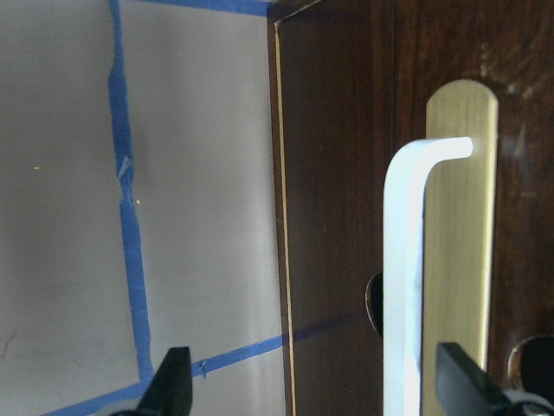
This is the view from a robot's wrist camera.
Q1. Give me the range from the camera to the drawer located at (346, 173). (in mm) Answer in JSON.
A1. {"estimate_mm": 220}

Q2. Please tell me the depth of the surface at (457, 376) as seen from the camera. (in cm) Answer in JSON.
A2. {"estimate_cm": 12.7}

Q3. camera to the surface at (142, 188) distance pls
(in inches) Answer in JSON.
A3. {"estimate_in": 9.7}

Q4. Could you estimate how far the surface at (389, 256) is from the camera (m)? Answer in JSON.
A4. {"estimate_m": 0.148}

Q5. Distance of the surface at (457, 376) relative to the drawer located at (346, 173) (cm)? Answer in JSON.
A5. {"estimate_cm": 12.0}

